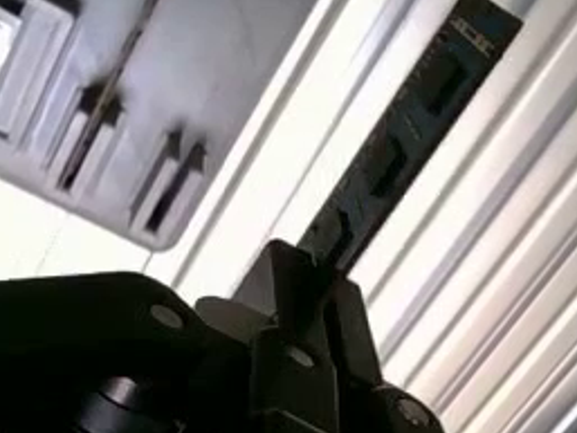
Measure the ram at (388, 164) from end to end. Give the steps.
Physical span ≈ 4.8 cm
Opposite edges: (325, 260), (494, 6)
Apparent span = √((494 - 325)² + (260 - 6)²) = 305 px
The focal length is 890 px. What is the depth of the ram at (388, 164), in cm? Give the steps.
Depth = focal length · physical span / apparent span = 890 · 4.8 / 305 = 14.0 cm
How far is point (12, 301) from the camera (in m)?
0.098
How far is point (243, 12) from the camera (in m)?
0.318
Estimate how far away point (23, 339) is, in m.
0.093
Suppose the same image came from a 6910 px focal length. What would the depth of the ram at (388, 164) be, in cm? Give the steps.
Depth = focal length · physical span / apparent span = 6910 · 4.8 / 305 = 108.7 cm
